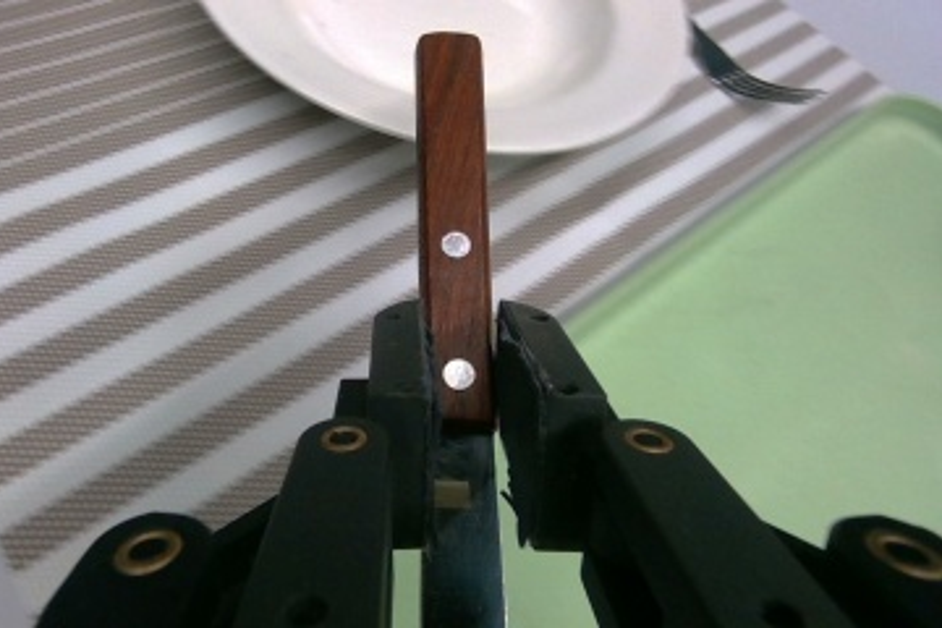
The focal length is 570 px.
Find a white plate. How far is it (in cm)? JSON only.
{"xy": [582, 56], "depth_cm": 24.7}
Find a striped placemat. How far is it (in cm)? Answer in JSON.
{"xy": [134, 226], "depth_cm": 19.1}
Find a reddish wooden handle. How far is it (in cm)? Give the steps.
Location: (453, 268)
Edge pixels: (418, 233), (486, 232)
Apparent size = √((486 - 418)² + (233 - 232)²) = 68 px
True size ≈ 1.2 cm
Depth = focal length · true size / apparent size = 570 · 1.2 / 68 = 10.1 cm
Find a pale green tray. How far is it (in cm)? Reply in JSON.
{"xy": [775, 341], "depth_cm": 21.7}
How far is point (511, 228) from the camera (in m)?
0.221
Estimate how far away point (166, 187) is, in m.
0.200
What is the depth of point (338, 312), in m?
0.191
